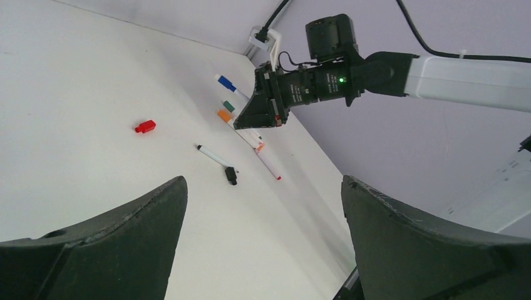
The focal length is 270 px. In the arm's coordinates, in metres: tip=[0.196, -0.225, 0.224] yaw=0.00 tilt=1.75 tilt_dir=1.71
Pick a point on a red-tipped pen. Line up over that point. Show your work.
Red-tipped pen: pixel (268, 165)
Going straight down, the gripper lands: below the picture
Offset right in the picture ≈ 0.163 m
Offset up in the picture ≈ 0.329 m
Picture right, in the arm's axes = (cos(yaw), sin(yaw)) = (cos(0.00), sin(0.00)) = (1.000, 0.000)
Picture up, in the arm's axes = (-sin(yaw), cos(yaw)) = (0.000, 1.000)
Move = offset right · picture right + offset up · picture up = 0.163 · (1.000, 0.000) + 0.329 · (0.000, 1.000) = (0.163, 0.329) m
Target = tip + move = (0.196, -0.225) + (0.163, 0.329) = (0.359, 0.104) m
Length of the move = √(0.163² + 0.329²) = 0.367 m
Lined up already (within 0.02 m)? 0.367 ≥ 0.02, so no
